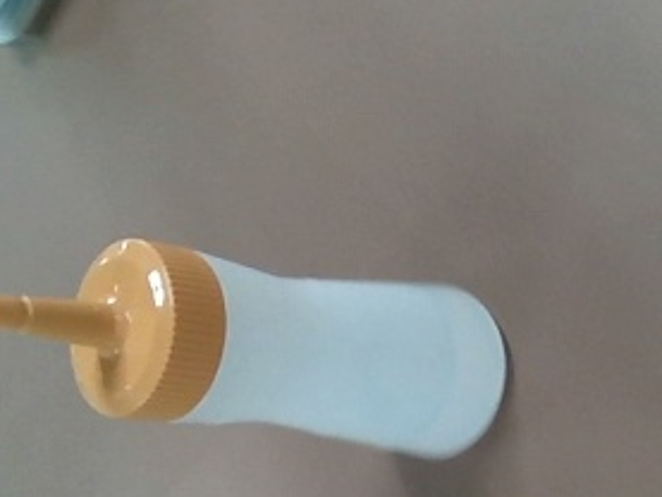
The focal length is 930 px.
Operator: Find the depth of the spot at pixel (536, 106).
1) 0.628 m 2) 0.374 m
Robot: 2)
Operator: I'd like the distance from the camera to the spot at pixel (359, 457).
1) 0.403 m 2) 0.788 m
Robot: 1)
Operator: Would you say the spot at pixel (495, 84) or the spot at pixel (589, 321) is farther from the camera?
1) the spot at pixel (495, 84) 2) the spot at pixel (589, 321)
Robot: 1)
